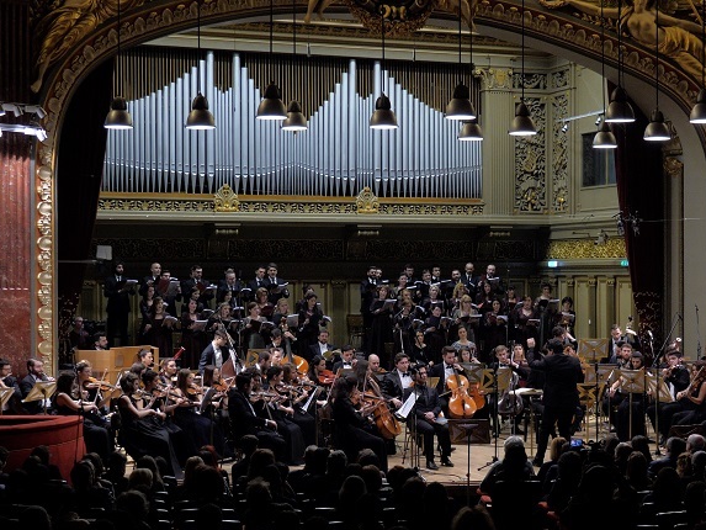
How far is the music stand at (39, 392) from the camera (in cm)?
1259.4
